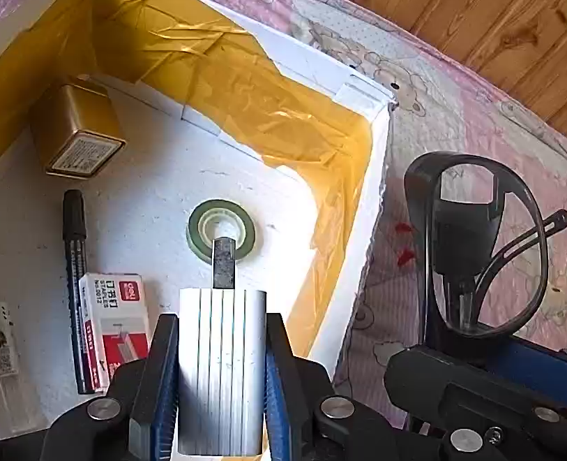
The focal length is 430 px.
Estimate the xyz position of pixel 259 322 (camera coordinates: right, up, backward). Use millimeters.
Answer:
(-6, -23, -104)

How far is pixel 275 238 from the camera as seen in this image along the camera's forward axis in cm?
32.6

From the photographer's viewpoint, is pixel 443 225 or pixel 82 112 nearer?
pixel 443 225

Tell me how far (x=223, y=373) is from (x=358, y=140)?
221mm

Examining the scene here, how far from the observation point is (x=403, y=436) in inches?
3.10

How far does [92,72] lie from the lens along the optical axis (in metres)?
0.311

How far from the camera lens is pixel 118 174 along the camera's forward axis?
297 millimetres

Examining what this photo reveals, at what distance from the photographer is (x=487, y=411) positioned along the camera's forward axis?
0.298ft

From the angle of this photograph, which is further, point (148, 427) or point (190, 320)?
point (190, 320)

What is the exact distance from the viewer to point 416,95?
48.4cm

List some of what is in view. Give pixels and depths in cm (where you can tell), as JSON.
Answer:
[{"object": "white foam box", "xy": [372, 188], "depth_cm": 22.5}, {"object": "black marker", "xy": [75, 293], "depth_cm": 23.7}, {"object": "tape roll", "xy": [219, 226]}, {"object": "small white stick", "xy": [3, 341], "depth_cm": 21.0}, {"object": "white ribbed charger", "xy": [219, 370], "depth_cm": 10.1}, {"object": "gold box", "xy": [75, 132], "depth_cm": 23.5}]

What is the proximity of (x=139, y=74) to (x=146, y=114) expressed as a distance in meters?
0.036

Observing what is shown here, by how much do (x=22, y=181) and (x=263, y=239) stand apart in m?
0.185

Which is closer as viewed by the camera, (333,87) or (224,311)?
(224,311)

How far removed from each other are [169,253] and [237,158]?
102mm

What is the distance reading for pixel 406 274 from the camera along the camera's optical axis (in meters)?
0.361

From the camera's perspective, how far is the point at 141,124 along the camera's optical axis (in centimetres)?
32.3

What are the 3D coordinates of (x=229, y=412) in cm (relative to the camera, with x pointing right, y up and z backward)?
(-1.2, -4.5, -10.0)
